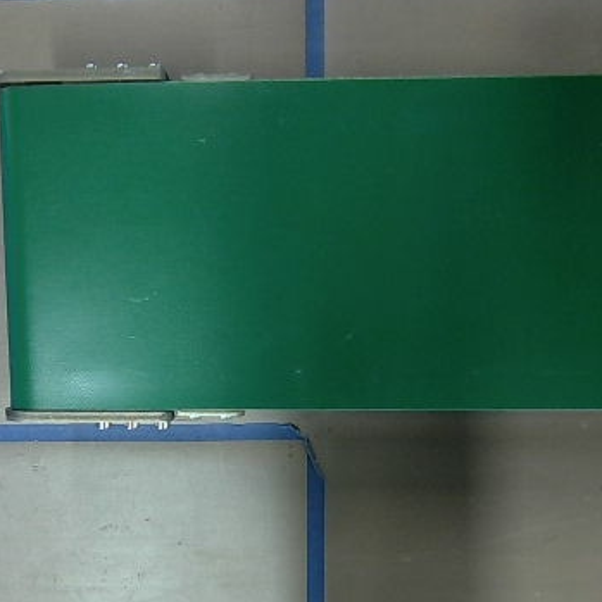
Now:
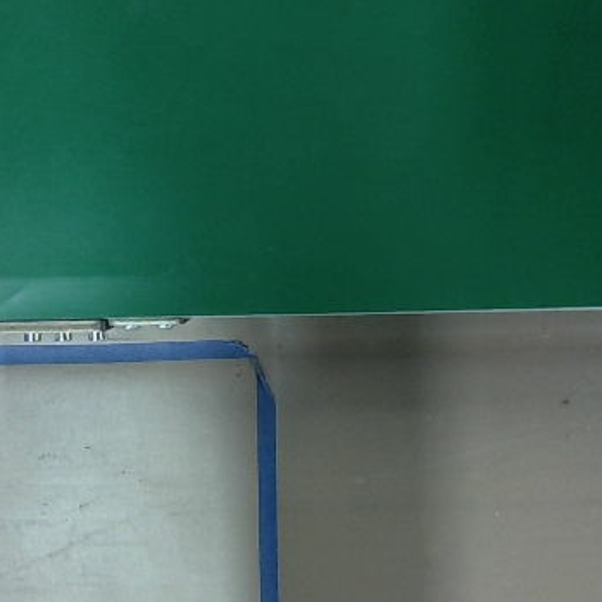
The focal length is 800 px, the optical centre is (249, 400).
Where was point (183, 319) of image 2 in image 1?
[245, 412]
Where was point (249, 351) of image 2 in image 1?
[301, 433]
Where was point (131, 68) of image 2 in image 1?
[203, 185]
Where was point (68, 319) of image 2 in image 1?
[138, 411]
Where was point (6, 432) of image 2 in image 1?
[72, 503]
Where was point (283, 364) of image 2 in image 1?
[333, 447]
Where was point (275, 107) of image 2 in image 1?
[333, 221]
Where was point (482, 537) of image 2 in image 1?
out of view
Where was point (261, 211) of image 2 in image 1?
[318, 315]
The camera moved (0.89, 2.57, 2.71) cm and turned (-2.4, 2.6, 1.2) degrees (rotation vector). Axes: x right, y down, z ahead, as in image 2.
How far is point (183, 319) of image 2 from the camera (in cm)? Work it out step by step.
Same point in image 1: (245, 412)
Lens distortion: small
With the camera's turn undone = (245, 412) rotated by (2.4, -2.6, -1.2) degrees = (209, 379)
Shift in y = 379 - 319 = 60 px
Pixels from centre = 379 - 400 = -21 px
Depth = (focal length * move down - pixels from centre * move ahead) / shift = (800 * 2.57 - (-21) * 2.71) / 60 = (2056 - (-56.91)) / 60 = 2112.91 / 60 = 35.2 cm
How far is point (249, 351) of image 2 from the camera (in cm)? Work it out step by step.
Same point in image 1: (301, 433)
Lens distortion: small
With the camera's turn undone = (301, 433) rotated by (2.4, -2.6, -1.2) degrees = (265, 399)
Shift in y = 399 - 351 = 48 px
Pixels from centre = 399 - 400 = -1 px
Depth = (focal length * move down - pixels from centre * move ahead) / shift = (800 * 2.57 - (-1) * 2.71) / 48 = (2056 - (-2.71)) / 48 = 2058.71 / 48 = 42.9 cm
